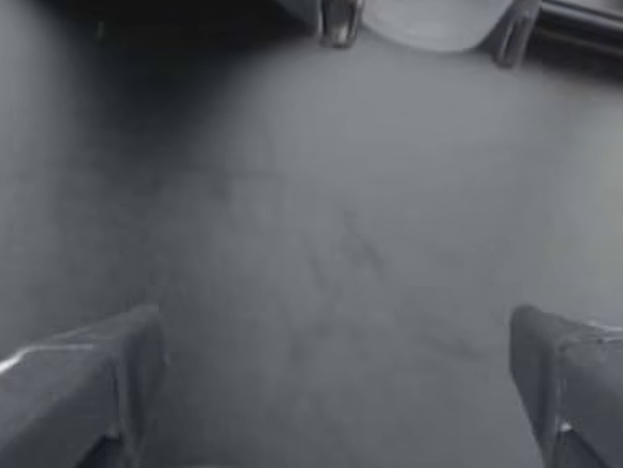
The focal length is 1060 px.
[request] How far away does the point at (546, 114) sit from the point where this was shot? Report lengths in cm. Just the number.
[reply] 50.2
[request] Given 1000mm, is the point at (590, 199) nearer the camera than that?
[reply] Yep.
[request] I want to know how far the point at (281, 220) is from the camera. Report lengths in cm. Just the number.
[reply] 39.8
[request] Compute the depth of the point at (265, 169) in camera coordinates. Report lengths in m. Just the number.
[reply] 0.419
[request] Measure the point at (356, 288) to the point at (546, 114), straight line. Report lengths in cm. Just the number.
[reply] 17.3
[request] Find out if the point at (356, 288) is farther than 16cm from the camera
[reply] Yep.
